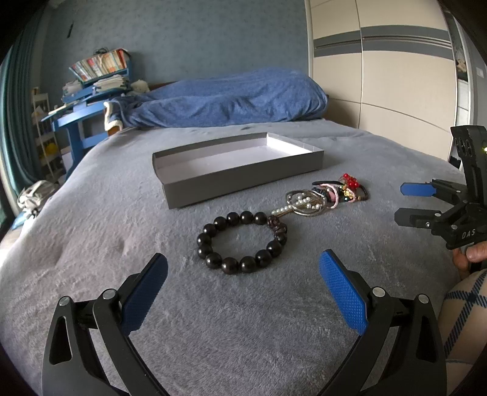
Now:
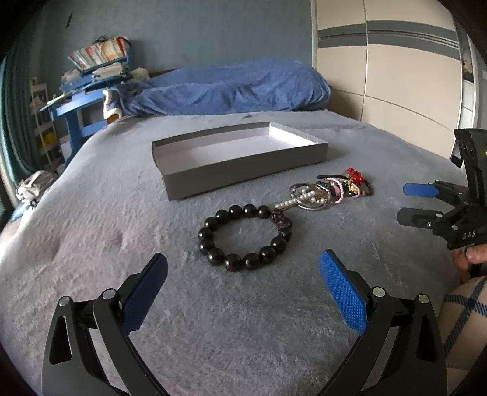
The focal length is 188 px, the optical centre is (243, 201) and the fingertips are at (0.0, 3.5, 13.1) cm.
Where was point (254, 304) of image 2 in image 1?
[250, 305]
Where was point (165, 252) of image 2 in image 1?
[165, 254]
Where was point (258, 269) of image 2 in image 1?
[254, 272]
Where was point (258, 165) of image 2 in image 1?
[256, 174]
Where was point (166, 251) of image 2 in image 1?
[167, 256]
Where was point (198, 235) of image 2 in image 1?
[197, 240]
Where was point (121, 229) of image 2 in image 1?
[123, 237]
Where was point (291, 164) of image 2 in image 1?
[288, 172]
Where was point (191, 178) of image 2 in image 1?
[191, 187]
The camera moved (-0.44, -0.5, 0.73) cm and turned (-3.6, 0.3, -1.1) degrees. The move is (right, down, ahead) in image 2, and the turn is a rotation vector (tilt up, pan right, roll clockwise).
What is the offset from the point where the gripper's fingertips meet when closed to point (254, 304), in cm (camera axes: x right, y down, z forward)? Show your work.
Same point in image 1: (250, 305)
Lens distortion: large, but it has little effect on this depth
With the camera's turn undone = (250, 305) rotated by (3.6, -0.3, 1.1) degrees = (247, 290)
Parallax in y = 290 - 304 = -14 px
Pixels from centre = 290 - 201 = 89 px
Depth = (focal length · move down - pixels from centre · move ahead) / parallax = (188 · (-0.5) - 89 · 0.73) / (-14) = (-94 - 64.97) / (-14) = -158.97 / (-14) = 11.4 cm
Right of the camera ≈ 0.7 cm
Down from the camera ≈ 7.0 cm
From the fingertips = (right, down, depth) - fingertips = (0.7, 7.0, 11.4) - (0.0, 3.5, 13.1) = (0.7, 3.5, -1.7) cm
Between the fingers? no
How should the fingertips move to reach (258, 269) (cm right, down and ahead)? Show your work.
Same point in image 1: (254, 272)
Lens distortion: small
With the camera's turn undone = (254, 272) rotated by (3.6, -0.3, 1.1) degrees = (252, 259)
Parallax in y = 259 - 269 = -10 px
Pixels from centre = 259 - 201 = 58 px
Depth = (focal length · move down - pixels from centre · move ahead) / parallax = (188 · (-0.5) - 58 · 0.73) / (-10) = (-94 - 42.34) / (-10) = -136.34 / (-10) = 13.6 cm
Right of the camera ≈ 1.1 cm
Down from the camera ≈ 5.2 cm
From the fingertips = (right, down, depth) - fingertips = (1.1, 5.2, 13.6) - (0.0, 3.5, 13.1) = (1.1, 1.7, 0.5) cm
Between the fingers? maybe
